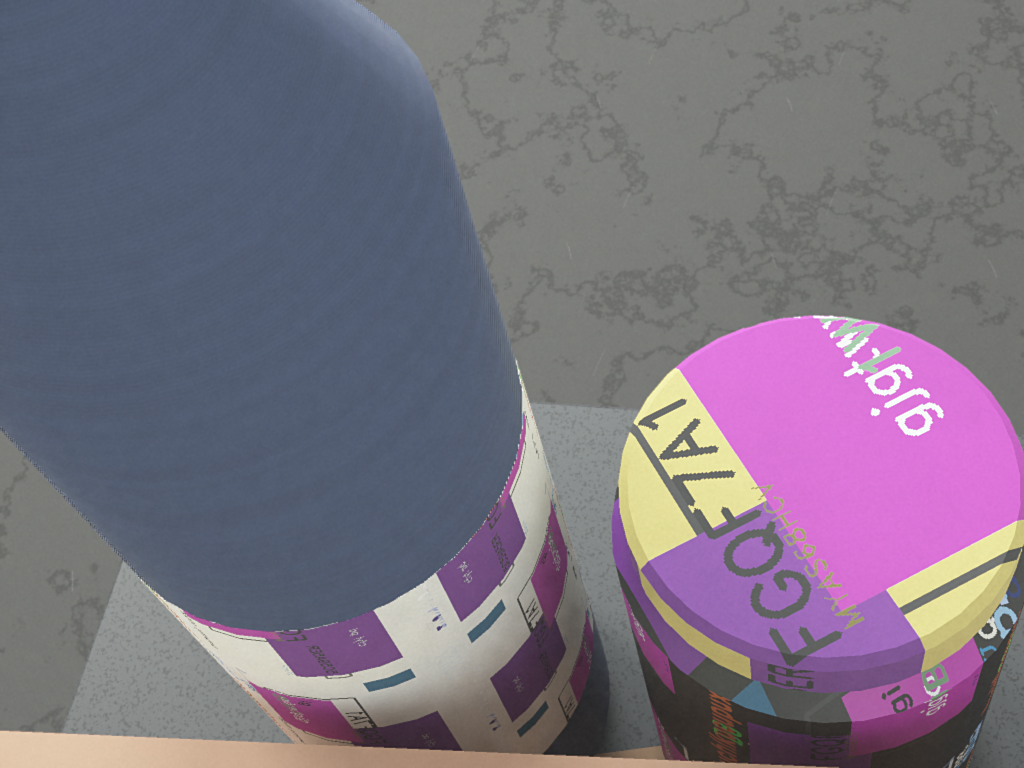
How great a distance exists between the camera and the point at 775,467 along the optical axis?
0.275 meters

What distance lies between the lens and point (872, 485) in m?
0.269

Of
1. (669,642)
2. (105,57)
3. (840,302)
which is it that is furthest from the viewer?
(840,302)

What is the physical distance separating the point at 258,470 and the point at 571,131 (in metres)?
1.218

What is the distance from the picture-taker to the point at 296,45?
0.188m

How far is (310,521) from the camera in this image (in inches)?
8.87

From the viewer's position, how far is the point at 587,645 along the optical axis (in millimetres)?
358

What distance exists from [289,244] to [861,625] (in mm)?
132

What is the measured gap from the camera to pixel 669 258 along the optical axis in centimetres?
128.8

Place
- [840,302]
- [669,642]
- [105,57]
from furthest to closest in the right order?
1. [840,302]
2. [669,642]
3. [105,57]

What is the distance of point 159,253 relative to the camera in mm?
181

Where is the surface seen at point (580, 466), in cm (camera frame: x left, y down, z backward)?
(-2.2, 2.7, -44.6)

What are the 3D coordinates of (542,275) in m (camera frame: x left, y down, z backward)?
(-0.029, -0.102, -1.302)

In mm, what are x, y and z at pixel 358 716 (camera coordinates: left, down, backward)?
(33, 71, -296)

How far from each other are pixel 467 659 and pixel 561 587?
0.124 feet

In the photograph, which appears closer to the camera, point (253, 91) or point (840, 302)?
point (253, 91)

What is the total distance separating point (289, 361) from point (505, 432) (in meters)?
0.073

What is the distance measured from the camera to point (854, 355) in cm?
28.5

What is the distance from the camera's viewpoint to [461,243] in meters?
0.222

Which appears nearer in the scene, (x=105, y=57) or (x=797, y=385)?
(x=105, y=57)

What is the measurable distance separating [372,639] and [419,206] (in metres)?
0.098

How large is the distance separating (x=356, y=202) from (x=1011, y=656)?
0.899 feet

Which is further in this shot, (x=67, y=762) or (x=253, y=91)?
(x=67, y=762)
